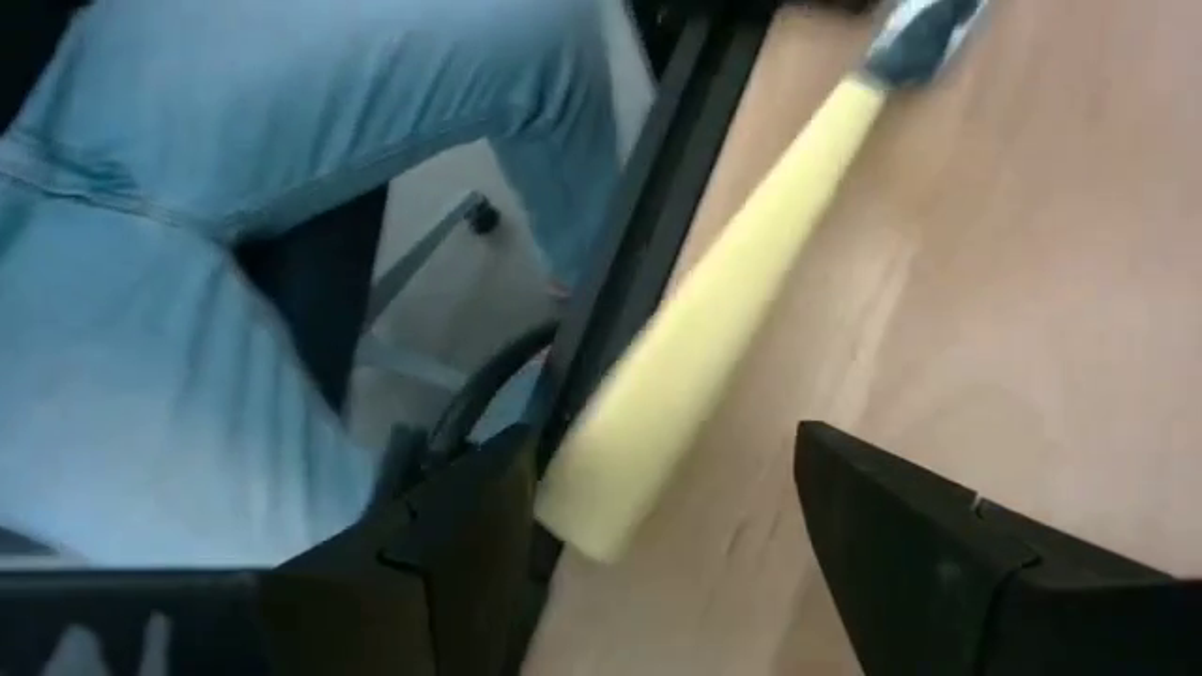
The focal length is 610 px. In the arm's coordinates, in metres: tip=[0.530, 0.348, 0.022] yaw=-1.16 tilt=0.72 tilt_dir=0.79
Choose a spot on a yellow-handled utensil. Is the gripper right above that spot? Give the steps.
Yellow-handled utensil: pixel (724, 322)
Where the gripper would land: (670, 451)
Gap right in the image ≈ 0.012 m
Gap up in the image ≈ 0.024 m
Image right, in the arm's axes = (cos(yaw), sin(yaw)) = (cos(-1.16), sin(-1.16)) = (0.399, -0.917)
Image up, in the arm's axes = (-sin(yaw), cos(yaw)) = (0.917, 0.399)
Move = gap right · image right + gap up · image up = 0.012 · (0.399, -0.917) + 0.024 · (0.917, 0.399) = (0.027, -0.001) m
Goal = tip + move = (0.530, 0.348) + (0.027, -0.001) = (0.557, 0.347) m
Distance to move = √(0.027² + (-0.001)²) = 0.027 m
Lined up (within 0.02 m)? 0.027 ≥ 0.02, so no
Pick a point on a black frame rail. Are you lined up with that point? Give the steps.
Black frame rail: pixel (656, 207)
Where the gripper would land: (670, 451)
Gap right in the image ≈ -0.002 m
Gap up in the image ≈ 0.053 m
Image right, in the arm's axes = (cos(yaw), sin(yaw)) = (cos(-1.16), sin(-1.16)) = (0.399, -0.917)
Image up, in the arm's axes = (-sin(yaw), cos(yaw)) = (0.917, 0.399)
Move = gap right · image right + gap up · image up = -0.002 · (0.399, -0.917) + 0.053 · (0.917, 0.399) = (0.048, 0.023) m
Goal = tip + move = (0.530, 0.348) + (0.048, 0.023) = (0.578, 0.371) m
Distance to move = √(0.048² + 0.023²) = 0.053 m
Lined up (within 0.02 m)? 0.053 ≥ 0.02, so no
